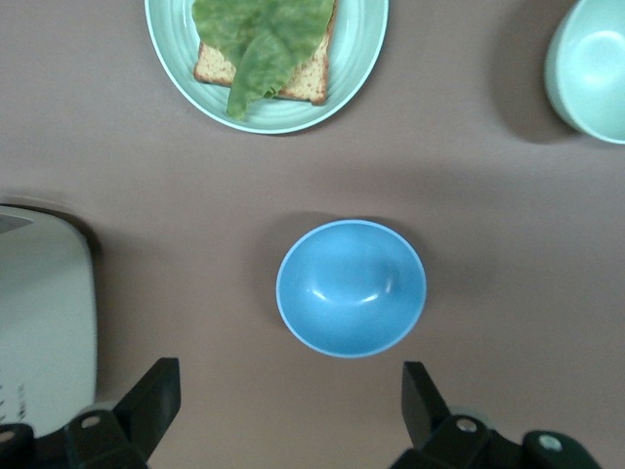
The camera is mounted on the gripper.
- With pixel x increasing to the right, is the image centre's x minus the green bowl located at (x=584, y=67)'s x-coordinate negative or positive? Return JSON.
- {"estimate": "negative"}
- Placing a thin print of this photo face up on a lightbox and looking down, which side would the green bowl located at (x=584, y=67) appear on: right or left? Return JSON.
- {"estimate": "right"}
